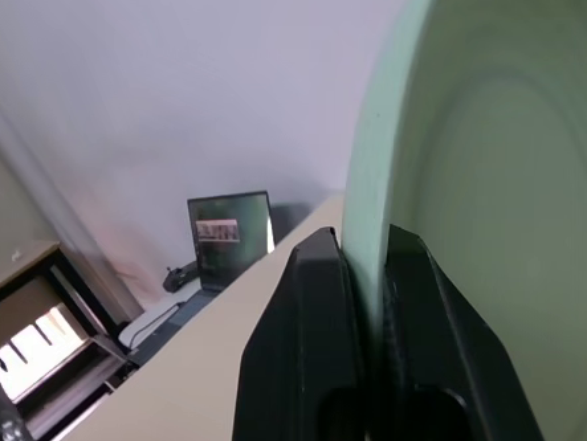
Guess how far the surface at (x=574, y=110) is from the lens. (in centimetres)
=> 17.3 centimetres, roughly.
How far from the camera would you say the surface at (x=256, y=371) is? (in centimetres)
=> The surface at (x=256, y=371) sits about 6.4 centimetres away.
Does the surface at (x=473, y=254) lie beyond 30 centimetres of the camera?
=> no
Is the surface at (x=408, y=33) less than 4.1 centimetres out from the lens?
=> no
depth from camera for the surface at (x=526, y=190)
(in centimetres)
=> Close to 16.1 centimetres.
